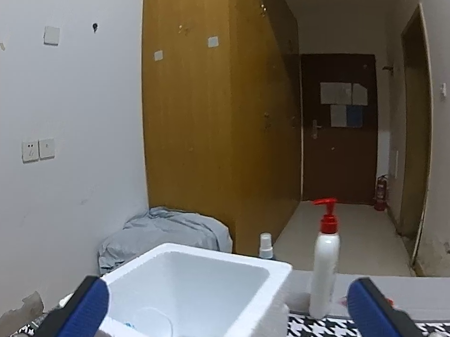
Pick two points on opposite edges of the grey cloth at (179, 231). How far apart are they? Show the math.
Actual size ≈ 67.9 cm
Edge pixels: (100, 245), (224, 224)
Size in the image = √((224 - 100)² + (245 - 224)²) = 126 px
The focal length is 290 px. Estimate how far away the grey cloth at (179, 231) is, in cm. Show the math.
Distance = focal length × actual size / size in the image = 290 × 67.9 / 126 = 156.3 cm
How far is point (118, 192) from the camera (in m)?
1.537
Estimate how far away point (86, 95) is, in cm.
124.9
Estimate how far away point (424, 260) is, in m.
1.677
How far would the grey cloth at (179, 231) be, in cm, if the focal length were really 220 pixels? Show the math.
Distance = focal length × actual size / size in the image = 220 × 67.9 / 126 = 118.6 cm
